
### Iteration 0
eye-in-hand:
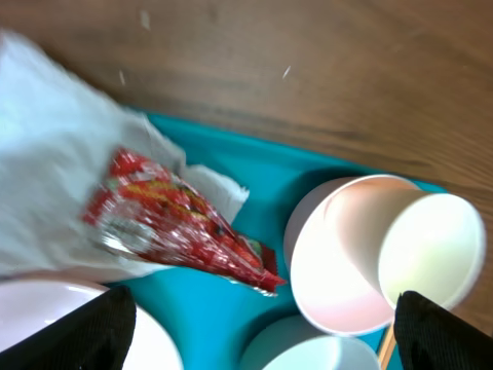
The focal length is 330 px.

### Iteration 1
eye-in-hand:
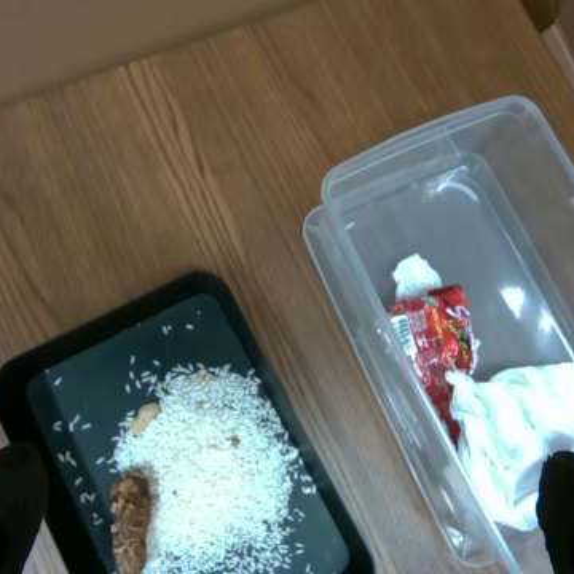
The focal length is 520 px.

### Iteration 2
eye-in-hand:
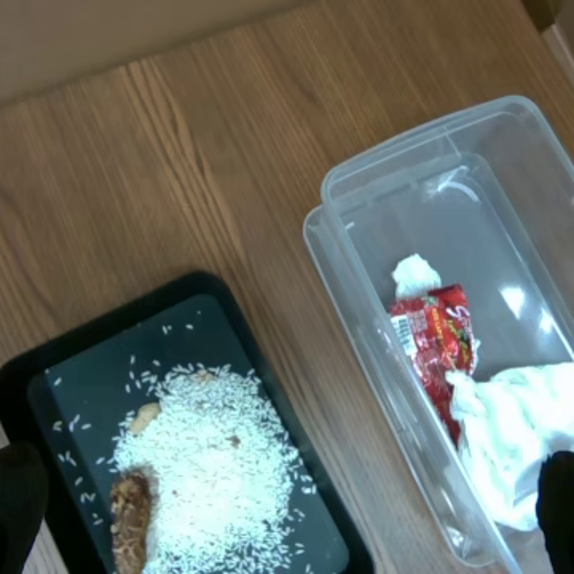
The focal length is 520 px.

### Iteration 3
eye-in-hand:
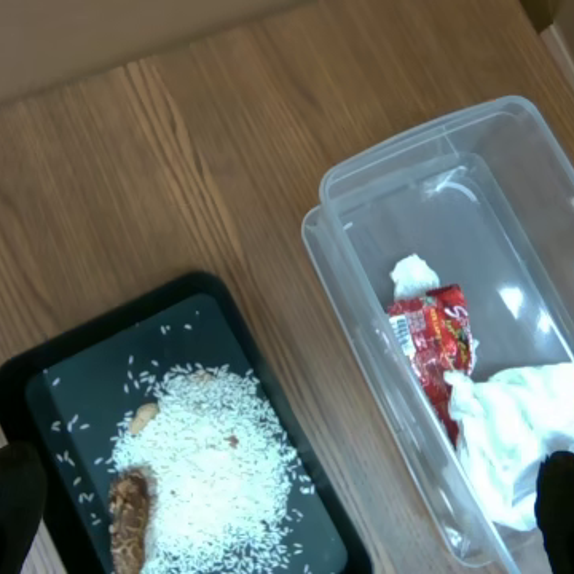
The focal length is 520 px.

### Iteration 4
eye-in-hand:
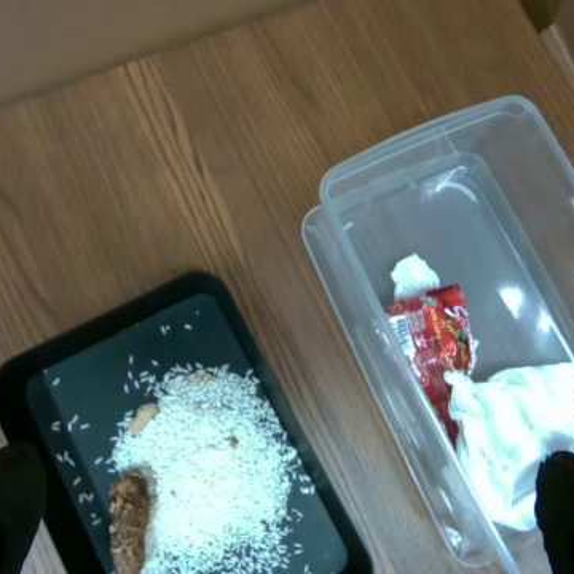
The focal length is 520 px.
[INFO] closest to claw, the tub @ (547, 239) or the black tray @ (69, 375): black tray
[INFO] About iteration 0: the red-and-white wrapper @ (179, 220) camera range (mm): 201
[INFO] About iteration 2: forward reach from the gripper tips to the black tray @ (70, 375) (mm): 260
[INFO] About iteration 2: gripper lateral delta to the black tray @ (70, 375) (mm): left by 175
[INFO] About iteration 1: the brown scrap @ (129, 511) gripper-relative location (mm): left by 122, down by 242, forward by 198
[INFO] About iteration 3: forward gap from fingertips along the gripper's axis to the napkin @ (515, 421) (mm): 251
